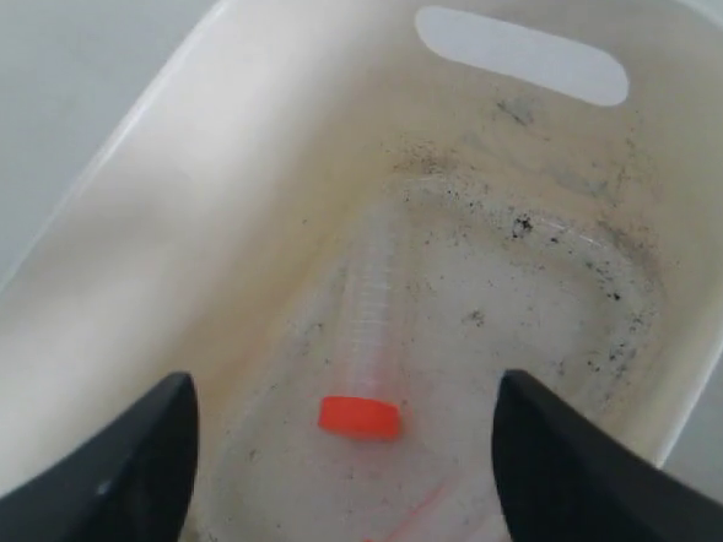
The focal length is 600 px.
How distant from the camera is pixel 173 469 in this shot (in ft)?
0.336

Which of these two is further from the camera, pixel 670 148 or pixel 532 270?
pixel 532 270

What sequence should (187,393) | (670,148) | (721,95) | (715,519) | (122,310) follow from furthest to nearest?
(122,310), (670,148), (721,95), (187,393), (715,519)

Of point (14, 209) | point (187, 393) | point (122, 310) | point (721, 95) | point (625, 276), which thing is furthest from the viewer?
point (14, 209)

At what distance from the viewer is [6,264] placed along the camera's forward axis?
15.93 inches

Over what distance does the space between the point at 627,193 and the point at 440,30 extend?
0.302 feet

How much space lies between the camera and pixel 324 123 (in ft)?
0.846

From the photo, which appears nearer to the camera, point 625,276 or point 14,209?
point 625,276

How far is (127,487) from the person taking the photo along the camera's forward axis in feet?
0.272

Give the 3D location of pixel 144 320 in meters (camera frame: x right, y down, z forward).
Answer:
(-0.085, 0.019, 0.236)

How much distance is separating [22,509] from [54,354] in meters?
0.153

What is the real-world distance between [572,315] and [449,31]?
132mm

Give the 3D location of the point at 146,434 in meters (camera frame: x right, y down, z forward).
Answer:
(-0.032, 0.024, 0.090)

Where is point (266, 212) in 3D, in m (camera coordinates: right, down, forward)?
(-0.042, -0.026, 0.265)

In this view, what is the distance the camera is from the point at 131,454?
0.085m

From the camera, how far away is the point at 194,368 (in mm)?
272

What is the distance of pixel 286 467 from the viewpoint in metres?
0.283

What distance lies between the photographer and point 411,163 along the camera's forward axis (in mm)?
304

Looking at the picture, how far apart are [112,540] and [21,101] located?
0.480 m

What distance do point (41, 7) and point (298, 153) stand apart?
0.383 metres

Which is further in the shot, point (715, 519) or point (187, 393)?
point (187, 393)

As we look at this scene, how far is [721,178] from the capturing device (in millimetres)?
162

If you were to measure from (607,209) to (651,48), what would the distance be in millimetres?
97
